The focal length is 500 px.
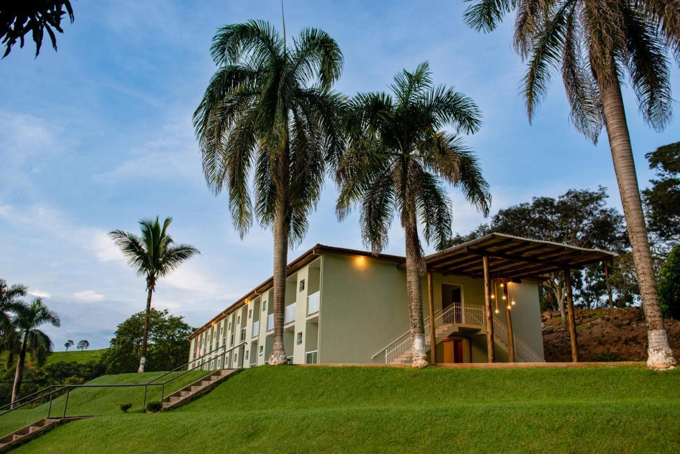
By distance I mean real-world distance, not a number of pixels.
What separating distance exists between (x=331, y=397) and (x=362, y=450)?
4889mm

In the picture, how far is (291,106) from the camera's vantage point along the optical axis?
18766 mm

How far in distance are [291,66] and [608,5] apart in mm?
10130

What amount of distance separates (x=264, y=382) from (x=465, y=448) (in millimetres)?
9183

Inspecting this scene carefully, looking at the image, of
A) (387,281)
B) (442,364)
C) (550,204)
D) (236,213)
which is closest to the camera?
(442,364)

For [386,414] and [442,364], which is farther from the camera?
[442,364]

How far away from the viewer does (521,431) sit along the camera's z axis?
8.02 meters

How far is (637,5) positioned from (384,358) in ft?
49.8

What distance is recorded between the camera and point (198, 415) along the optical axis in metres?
12.5

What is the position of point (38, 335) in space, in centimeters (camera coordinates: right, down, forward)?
(-2108, 756, 3475)

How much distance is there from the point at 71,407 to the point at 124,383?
13.0ft

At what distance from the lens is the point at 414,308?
50.9 ft

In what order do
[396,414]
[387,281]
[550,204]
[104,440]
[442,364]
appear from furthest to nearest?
1. [550,204]
2. [387,281]
3. [442,364]
4. [104,440]
5. [396,414]

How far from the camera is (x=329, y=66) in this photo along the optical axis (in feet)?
60.6

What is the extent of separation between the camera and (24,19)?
3.58 metres

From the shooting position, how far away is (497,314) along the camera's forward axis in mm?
22938

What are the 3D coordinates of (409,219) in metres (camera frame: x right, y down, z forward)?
(2.18, -0.24, 15.65)

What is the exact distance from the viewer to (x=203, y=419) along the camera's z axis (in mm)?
11555

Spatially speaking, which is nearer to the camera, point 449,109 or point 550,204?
point 449,109

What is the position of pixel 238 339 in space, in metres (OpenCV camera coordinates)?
(-7.07, 7.81, 34.53)

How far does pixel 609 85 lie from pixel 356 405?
392 inches

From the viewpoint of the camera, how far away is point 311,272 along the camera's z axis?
23641mm

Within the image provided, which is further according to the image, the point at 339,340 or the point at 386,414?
the point at 339,340
